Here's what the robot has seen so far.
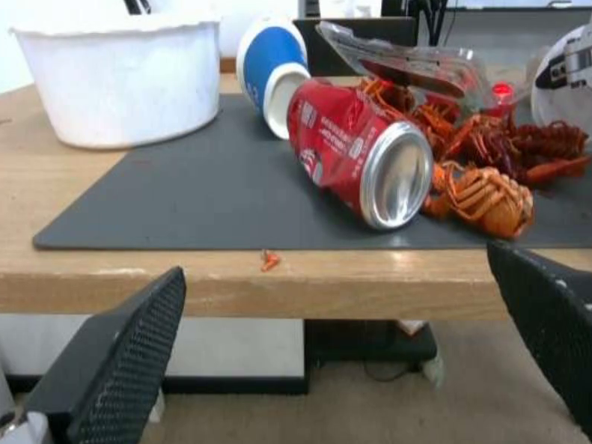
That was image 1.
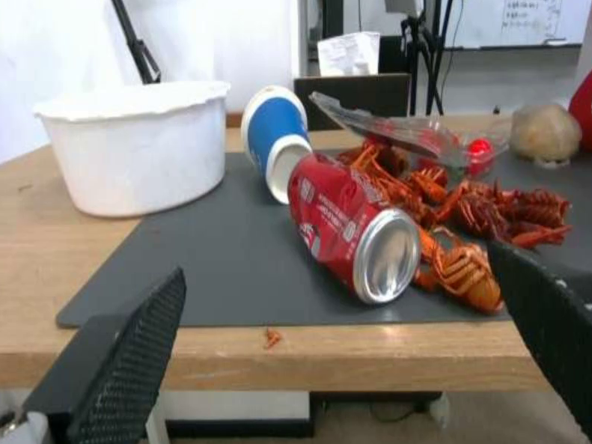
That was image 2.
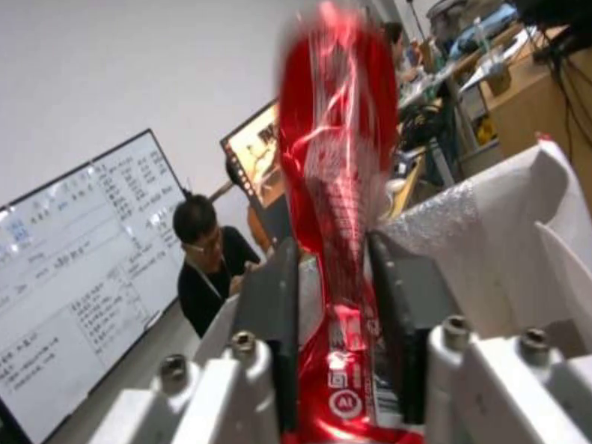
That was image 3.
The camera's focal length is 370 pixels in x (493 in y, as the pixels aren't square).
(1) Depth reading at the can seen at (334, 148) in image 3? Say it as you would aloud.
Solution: twelve centimetres
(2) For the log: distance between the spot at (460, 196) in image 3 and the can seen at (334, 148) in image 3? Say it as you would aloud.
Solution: fourteen centimetres
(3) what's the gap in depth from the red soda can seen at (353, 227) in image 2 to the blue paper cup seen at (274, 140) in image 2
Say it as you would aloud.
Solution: sixteen centimetres
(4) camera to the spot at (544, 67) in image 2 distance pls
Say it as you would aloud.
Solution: two hundred sixty-nine centimetres
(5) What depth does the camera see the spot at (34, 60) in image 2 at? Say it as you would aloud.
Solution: eighty-four centimetres
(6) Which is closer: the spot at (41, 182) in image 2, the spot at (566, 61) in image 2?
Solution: the spot at (41, 182) in image 2
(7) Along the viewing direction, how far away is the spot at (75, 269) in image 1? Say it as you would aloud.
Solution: twenty-two centimetres
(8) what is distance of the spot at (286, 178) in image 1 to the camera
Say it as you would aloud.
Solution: thirty-two centimetres
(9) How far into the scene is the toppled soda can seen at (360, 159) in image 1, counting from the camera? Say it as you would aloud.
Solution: twenty-two centimetres
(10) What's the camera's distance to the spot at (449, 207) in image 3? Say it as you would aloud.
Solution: twenty-three centimetres
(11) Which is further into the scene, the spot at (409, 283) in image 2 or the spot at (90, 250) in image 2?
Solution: the spot at (90, 250) in image 2
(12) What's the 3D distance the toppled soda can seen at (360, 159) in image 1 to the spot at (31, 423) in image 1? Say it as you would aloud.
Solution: nineteen centimetres
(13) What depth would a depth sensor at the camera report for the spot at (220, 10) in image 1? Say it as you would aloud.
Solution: seventy-five centimetres
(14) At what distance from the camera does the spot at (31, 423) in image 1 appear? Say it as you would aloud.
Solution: six centimetres
